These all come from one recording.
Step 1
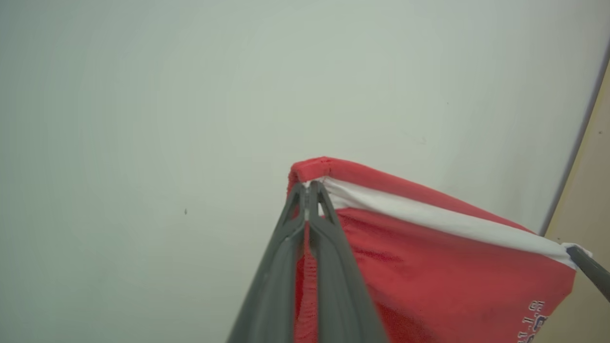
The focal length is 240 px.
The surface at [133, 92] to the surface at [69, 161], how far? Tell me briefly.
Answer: My estimate is 12.8cm.
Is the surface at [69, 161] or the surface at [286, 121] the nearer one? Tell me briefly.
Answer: the surface at [69, 161]
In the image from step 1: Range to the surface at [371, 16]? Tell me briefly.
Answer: I'd estimate 50.5cm.
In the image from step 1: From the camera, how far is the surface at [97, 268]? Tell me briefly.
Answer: Approximately 33.8cm.
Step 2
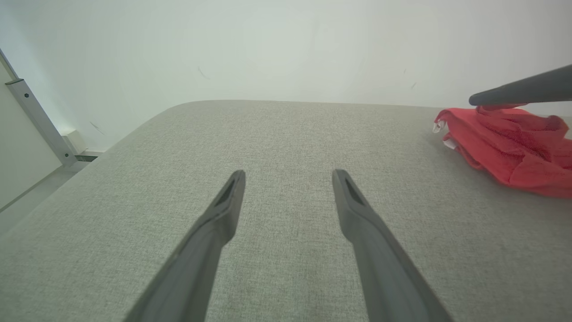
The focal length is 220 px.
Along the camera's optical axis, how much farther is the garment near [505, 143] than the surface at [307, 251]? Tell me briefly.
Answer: That's about 3.1cm.
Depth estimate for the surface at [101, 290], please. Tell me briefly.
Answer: I'd say 17.1cm.
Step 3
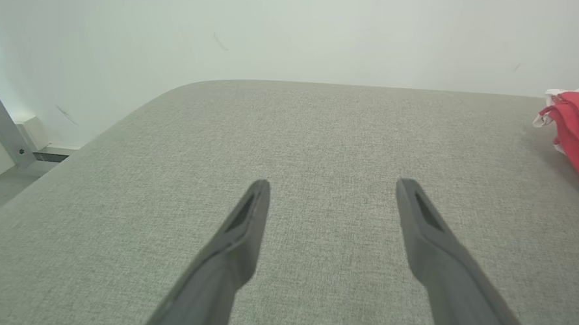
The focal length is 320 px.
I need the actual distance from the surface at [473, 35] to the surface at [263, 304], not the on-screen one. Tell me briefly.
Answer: approx 60.9cm
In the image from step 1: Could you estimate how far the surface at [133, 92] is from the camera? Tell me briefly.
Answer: Approximately 33.7cm.
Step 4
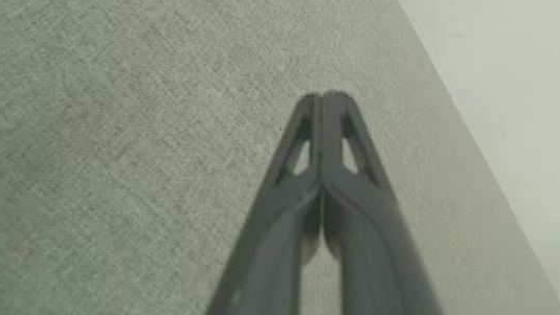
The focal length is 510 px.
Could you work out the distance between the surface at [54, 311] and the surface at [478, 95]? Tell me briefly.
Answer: Around 65.5cm, point to point.
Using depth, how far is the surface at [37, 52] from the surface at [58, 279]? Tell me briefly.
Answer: Just about 6.9cm.
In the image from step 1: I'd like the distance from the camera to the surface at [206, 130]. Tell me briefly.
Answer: About 39.2cm from the camera.
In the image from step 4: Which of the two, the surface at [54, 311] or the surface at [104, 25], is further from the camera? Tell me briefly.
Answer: My answer is the surface at [104, 25].
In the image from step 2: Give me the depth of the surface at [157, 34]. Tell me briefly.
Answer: I'd estimate 58.2cm.
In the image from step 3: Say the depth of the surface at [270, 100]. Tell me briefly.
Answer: It's about 43.9cm away.
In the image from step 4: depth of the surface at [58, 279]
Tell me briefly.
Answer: The surface at [58, 279] sits about 15.5cm away.
